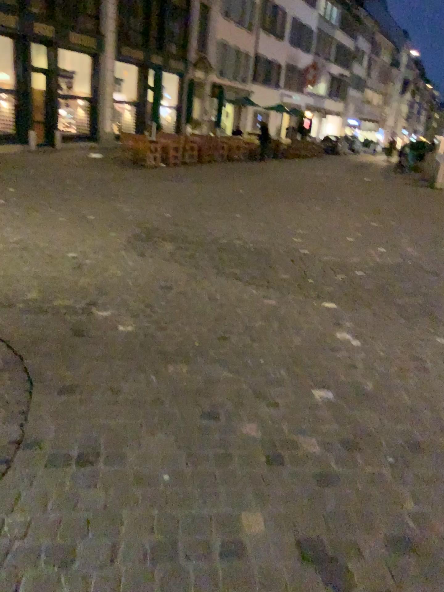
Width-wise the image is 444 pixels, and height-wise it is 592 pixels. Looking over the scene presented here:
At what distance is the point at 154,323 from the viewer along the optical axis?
10.4 feet

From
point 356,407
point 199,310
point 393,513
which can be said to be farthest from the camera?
point 199,310

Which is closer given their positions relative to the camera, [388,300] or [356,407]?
[356,407]

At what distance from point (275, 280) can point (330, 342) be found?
1.27m

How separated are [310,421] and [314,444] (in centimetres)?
17

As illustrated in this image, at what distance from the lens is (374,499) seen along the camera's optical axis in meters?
1.79

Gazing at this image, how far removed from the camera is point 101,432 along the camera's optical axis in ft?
6.66

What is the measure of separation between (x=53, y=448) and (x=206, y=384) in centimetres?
82

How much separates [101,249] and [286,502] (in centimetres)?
363

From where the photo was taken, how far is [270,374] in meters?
2.62

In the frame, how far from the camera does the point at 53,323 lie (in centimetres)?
306

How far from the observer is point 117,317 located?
3.23 meters

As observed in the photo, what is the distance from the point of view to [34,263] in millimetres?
4285

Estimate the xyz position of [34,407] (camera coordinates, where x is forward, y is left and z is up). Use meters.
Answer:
(2.19, 0.83, -0.52)

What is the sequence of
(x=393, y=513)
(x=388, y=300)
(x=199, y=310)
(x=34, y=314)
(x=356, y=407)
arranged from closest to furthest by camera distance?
(x=393, y=513) → (x=356, y=407) → (x=34, y=314) → (x=199, y=310) → (x=388, y=300)

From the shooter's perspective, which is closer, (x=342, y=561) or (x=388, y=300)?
(x=342, y=561)

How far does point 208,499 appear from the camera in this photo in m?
1.72

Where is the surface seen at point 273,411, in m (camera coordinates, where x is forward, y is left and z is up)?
(2.28, -0.24, -0.57)

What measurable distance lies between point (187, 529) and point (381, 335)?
208cm

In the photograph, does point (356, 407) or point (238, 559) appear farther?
point (356, 407)

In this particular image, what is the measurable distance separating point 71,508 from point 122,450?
0.33 m

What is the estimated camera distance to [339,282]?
4301mm

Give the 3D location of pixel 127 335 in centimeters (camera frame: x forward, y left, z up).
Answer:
(297, 57, -28)
